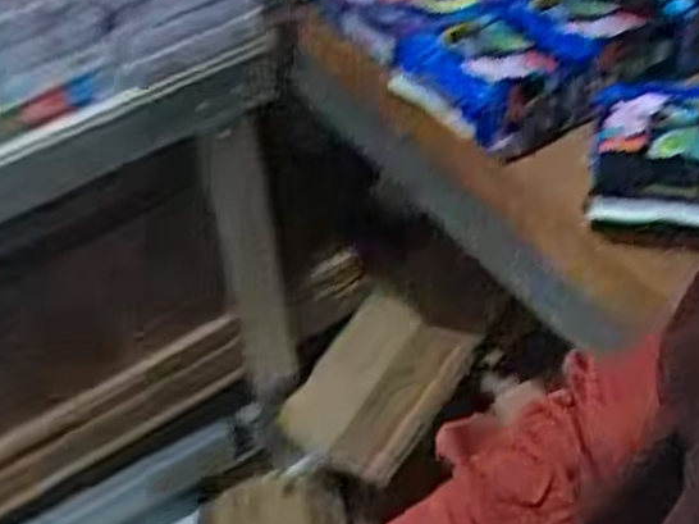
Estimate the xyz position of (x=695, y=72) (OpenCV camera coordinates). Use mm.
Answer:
(363, -198, 1077)

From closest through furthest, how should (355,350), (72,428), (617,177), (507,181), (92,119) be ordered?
(617,177), (507,181), (92,119), (72,428), (355,350)

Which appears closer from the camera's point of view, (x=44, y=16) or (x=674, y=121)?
(x=674, y=121)

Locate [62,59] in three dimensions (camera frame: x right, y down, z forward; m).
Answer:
(-0.298, -0.209, 1.039)

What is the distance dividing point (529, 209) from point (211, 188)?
17.84 inches

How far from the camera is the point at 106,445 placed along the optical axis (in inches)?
56.43

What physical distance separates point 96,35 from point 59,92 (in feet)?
0.24

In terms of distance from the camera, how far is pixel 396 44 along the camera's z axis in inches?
39.72

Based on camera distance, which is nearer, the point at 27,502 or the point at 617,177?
the point at 617,177

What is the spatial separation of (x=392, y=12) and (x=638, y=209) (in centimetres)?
35.0

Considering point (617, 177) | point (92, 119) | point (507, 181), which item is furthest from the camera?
point (92, 119)

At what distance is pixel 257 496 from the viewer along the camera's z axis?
1609 millimetres

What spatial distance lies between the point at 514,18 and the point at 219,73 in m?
0.34

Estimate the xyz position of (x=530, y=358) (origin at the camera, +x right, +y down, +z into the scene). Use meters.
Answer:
(0.218, 0.116, 1.218)

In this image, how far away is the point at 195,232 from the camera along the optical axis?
1298mm

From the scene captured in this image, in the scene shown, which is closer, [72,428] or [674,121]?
[674,121]

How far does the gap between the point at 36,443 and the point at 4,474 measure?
2.41 inches

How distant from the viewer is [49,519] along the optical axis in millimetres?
1446

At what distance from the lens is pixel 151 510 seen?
1.54m

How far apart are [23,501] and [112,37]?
0.70 meters

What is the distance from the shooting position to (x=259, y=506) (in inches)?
63.41

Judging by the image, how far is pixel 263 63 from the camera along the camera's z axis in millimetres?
1163

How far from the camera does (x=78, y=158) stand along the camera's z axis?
3.601 feet
